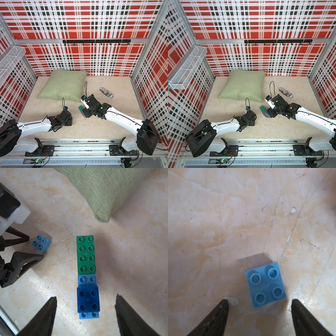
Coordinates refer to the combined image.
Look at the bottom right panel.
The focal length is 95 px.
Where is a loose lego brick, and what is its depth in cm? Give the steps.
Position in the image: (265, 285)
Edges: (249, 289), (282, 280)
Apparent span = √((282 − 249)² + (289 − 280)²) = 34 px
Real span ≈ 3.1 cm
Depth = focal length × real span / apparent span = 95 × 3.1 / 34 = 8.7 cm
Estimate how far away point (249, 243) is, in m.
0.11
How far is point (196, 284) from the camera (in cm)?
9.7
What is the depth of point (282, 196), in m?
0.11
